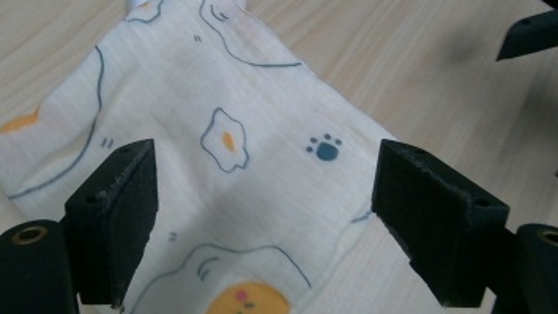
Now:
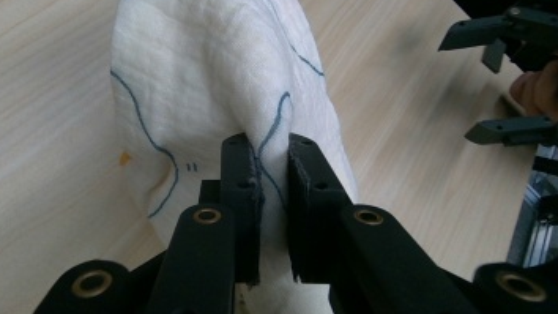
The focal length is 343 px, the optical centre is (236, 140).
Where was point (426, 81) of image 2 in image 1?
[495, 94]
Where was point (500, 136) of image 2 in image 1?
moved
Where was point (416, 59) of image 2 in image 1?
[479, 67]
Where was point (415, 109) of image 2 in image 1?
[483, 133]
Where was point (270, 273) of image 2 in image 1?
moved
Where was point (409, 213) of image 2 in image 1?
hidden
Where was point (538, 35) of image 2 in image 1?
out of view
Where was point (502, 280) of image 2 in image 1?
on the gripper
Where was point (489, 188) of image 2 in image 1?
out of view
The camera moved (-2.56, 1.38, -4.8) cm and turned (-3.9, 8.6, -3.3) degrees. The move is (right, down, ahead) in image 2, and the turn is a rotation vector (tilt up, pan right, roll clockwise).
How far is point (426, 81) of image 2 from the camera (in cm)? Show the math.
Match in image 1: (495, 94)
Lens distortion: small
Without the rotation = (495, 94) rotated by (3.9, -8.6, 3.3) degrees = (426, 88)
Shift in y = 88 - 81 = 7 px, too small to triangulate
Depth by eye ≈ 29.1 cm
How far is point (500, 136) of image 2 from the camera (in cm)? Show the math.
Match in image 1: it moved, so can't triangulate
Depth by eye ≈ 21.5 cm
